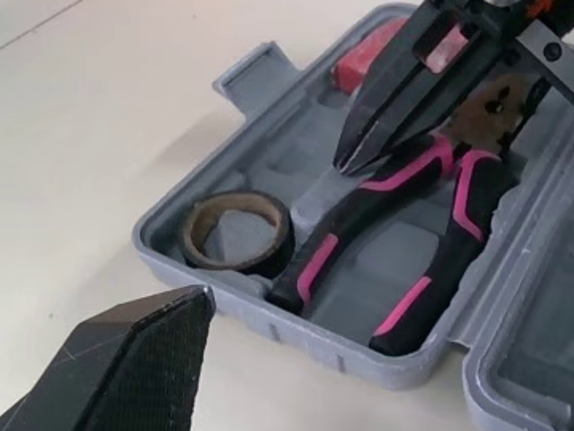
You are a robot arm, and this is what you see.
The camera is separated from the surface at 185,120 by 308 millimeters.
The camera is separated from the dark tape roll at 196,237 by 240 millimeters.
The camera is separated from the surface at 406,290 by 212 millimeters.
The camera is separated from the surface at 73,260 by 249 millimeters.
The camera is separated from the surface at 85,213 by 268 millimeters.
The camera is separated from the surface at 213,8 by 388 millimeters.
